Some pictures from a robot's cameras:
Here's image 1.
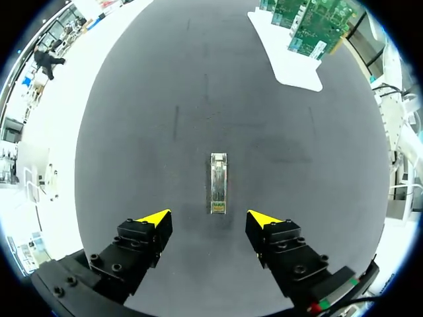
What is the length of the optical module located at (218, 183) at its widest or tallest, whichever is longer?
58 millimeters
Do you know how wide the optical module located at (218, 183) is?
16 millimeters
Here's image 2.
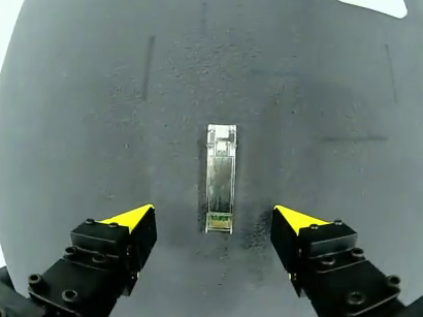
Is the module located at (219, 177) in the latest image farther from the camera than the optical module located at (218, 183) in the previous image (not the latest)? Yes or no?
no
